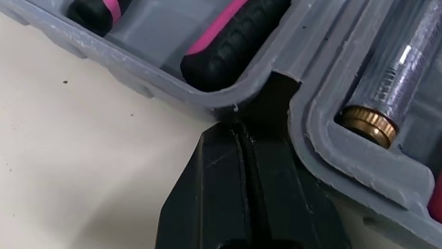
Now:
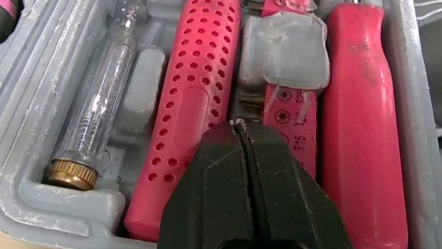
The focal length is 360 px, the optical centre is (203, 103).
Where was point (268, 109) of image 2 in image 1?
out of view
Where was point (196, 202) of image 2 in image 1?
on the gripper
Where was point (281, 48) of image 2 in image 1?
out of view
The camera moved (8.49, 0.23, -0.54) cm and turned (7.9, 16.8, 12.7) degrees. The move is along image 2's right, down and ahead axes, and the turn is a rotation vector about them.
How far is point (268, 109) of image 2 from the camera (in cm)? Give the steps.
Same point in image 1: out of view, so can't triangulate
Estimated depth ≈ 10.8 cm
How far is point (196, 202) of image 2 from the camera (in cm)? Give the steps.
Same point in image 1: it moves with the camera, so can't triangulate
Estimated depth ≈ 6.3 cm
